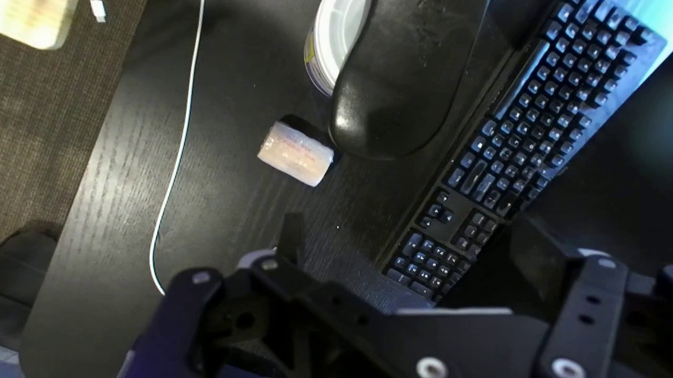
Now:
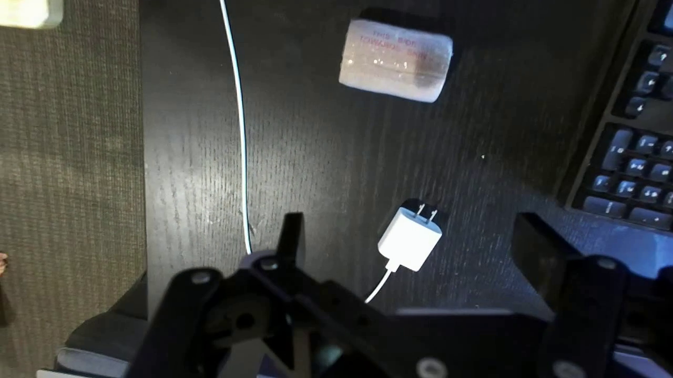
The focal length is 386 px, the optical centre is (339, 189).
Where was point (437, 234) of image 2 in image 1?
hidden
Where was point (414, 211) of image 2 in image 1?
hidden
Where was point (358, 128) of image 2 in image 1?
[261, 186]
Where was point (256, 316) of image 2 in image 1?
on the gripper
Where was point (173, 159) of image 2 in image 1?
[113, 168]
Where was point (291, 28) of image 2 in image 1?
[234, 108]
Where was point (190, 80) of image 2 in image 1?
[148, 118]
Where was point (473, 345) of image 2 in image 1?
on the gripper
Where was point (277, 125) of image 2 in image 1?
[204, 168]
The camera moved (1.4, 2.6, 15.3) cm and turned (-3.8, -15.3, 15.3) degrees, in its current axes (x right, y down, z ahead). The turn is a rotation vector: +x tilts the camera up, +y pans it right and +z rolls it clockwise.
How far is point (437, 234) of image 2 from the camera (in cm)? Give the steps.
Same point in image 1: hidden, so can't triangulate
Depth by eye ≈ 34.7 cm
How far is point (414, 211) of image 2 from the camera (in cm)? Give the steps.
Same point in image 1: hidden, so can't triangulate
Depth by eye ≈ 36.0 cm
